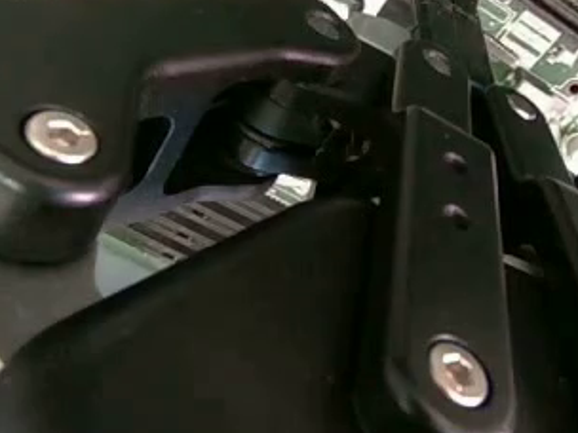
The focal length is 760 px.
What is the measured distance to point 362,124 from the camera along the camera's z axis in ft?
0.368

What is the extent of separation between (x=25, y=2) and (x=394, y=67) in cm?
6.1

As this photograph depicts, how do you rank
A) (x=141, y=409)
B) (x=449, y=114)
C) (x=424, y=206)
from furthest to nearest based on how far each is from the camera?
(x=449, y=114)
(x=424, y=206)
(x=141, y=409)

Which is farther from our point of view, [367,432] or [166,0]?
[166,0]

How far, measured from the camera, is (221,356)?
0.069 metres

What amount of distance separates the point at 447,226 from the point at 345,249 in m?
0.012

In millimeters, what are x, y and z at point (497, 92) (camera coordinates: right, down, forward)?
(37, -22, 130)

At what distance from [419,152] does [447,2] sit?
6.7cm

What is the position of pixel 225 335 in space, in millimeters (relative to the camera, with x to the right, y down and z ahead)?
(-6, 11, 71)

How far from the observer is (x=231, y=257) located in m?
0.079

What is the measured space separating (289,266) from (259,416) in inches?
0.76

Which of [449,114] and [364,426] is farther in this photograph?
[449,114]

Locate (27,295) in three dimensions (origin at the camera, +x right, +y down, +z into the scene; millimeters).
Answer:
(-25, 7, 77)

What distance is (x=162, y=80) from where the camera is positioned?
3.68 inches

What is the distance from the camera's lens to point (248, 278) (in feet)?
0.254

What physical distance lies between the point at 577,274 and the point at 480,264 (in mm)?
16

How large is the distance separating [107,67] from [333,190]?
4.2 cm

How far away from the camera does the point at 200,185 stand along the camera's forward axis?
115 mm

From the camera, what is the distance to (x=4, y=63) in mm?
81

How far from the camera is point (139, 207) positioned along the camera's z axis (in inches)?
4.20

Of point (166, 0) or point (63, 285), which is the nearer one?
point (63, 285)

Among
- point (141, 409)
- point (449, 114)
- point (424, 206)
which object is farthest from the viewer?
point (449, 114)

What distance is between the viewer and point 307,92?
0.369ft
